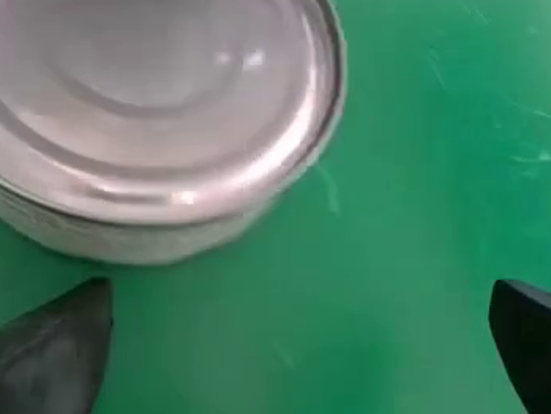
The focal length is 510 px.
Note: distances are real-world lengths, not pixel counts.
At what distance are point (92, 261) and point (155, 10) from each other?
0.056m

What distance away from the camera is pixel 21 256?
112 mm

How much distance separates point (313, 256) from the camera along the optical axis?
0.439ft

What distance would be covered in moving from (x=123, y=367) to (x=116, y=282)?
0.063 feet

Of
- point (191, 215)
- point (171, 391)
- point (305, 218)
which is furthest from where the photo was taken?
point (305, 218)

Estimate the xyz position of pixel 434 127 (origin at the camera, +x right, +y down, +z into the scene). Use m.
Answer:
(0.050, -0.025, 0.163)

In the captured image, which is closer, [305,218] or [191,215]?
[191,215]

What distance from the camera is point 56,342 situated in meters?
0.080

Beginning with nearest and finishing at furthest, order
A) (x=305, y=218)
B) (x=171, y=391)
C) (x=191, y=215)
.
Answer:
(x=191, y=215), (x=171, y=391), (x=305, y=218)

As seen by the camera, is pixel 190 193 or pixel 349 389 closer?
pixel 190 193

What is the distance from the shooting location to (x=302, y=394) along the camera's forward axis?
120 mm

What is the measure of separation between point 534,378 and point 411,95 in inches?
3.83

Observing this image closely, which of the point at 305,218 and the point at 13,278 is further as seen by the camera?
the point at 305,218

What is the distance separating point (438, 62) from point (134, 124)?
11.8 centimetres

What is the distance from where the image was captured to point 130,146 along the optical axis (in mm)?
92

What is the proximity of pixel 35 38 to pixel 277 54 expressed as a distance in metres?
0.045

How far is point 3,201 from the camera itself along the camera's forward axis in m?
0.099

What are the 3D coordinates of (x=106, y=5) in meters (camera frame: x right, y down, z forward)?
(-0.033, -0.039, 0.100)

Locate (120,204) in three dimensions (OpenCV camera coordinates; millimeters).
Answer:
(-27, 0, 88)

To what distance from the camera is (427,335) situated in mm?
136

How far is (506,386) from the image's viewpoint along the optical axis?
13.7cm

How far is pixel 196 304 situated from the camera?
120mm
